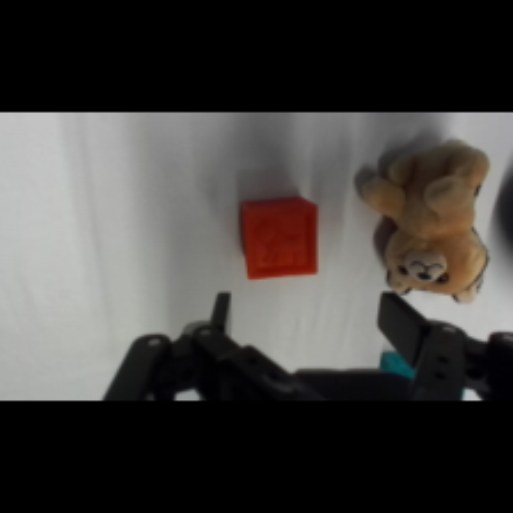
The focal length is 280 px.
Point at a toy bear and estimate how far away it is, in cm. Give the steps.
Location: (431, 221)
Edge pixels: (422, 152), (422, 289)
Span in pixels = 289 - 152 = 137 px
Actual span ~ 10.9 cm
Distance from the camera = focal length * actual span / span in pixels = 280 * 10.9 / 137 = 22.3 cm
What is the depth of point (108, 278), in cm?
25.8
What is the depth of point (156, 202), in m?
0.240
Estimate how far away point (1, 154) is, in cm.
22.0
